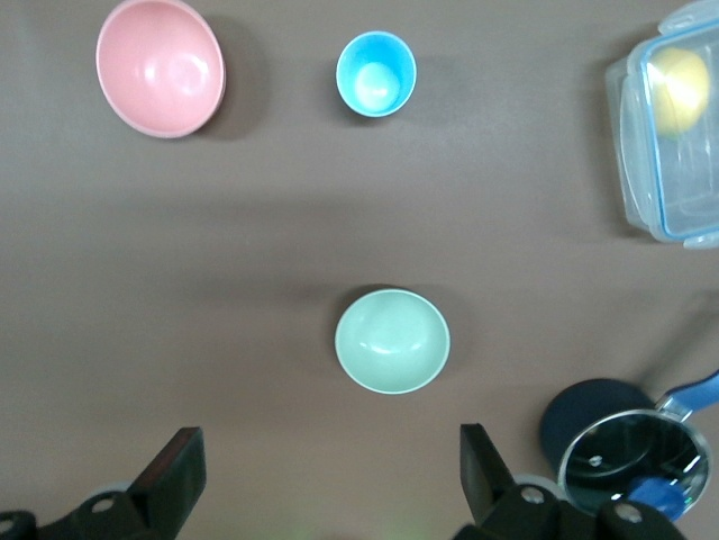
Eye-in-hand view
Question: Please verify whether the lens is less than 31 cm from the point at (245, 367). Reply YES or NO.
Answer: NO

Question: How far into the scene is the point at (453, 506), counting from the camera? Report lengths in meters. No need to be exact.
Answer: 0.64 m or so.

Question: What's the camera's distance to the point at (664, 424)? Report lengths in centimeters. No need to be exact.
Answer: 51 cm.

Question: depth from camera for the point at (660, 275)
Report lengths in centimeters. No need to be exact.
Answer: 53 cm.

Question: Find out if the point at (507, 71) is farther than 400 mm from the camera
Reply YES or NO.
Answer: YES

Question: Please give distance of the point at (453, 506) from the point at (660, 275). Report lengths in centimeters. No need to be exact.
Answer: Best guess: 43 cm.

